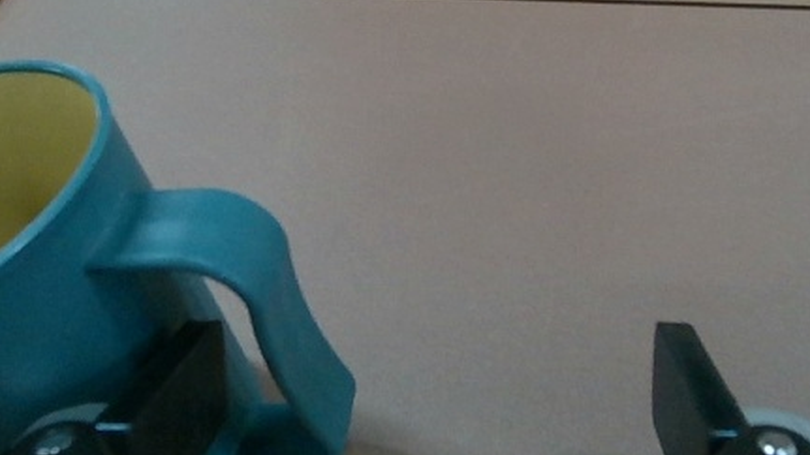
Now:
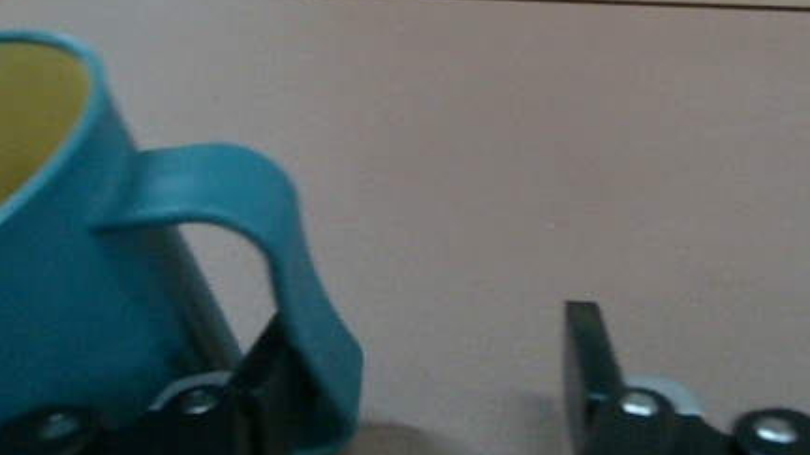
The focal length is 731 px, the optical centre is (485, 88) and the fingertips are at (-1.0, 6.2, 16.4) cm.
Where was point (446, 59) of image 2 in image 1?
[446, 55]
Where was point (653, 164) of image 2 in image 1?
[642, 154]
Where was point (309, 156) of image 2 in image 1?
[317, 149]
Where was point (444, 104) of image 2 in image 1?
[445, 98]
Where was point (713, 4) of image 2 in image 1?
[697, 3]
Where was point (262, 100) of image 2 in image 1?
[272, 96]
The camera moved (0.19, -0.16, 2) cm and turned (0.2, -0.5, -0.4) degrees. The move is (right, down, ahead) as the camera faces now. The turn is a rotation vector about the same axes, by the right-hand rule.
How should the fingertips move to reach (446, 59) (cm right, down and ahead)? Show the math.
In image 1: (446, 55)
Lens distortion: small
With the camera's turn undone = (446, 55) rotated by (-0.2, 0.5, 0.4) degrees = (453, 57)
Shift in x = 453 - 446 = 7 px, too small to triangulate
Estimated depth ≈ 29.1 cm
Right of the camera = (x - centre x) · depth / focal length = (446 - 485) · 29.1 / 731 = -1.6 cm
Down from the camera = (y - centre y) · depth / focal length = (59 - 88) · 29.1 / 731 = -1.2 cm
Offset = (right, down, depth) - fingertips = (-1.6, -1.2, 29.1) - (-1.0, 6.2, 16.4) = (-0.6, -7.4, 12.7) cm
Between the fingers? no
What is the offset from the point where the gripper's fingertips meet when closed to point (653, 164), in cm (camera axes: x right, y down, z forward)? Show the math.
In image 1: (642, 154)
Lens distortion: small, but the point shifts too little to triangulate reliably
Estimated depth ≈ 22.3 cm
Right of the camera = (x - centre x) · depth / focal length = (653 - 485) · 22.3 / 731 = 5.1 cm
Down from the camera = (y - centre y) · depth / focal length = (164 - 88) · 22.3 / 731 = 2.3 cm
Offset = (right, down, depth) - fingertips = (5.1, 2.3, 22.3) - (-1.0, 6.2, 16.4) = (6.1, -3.9, 5.9) cm
Between the fingers? no
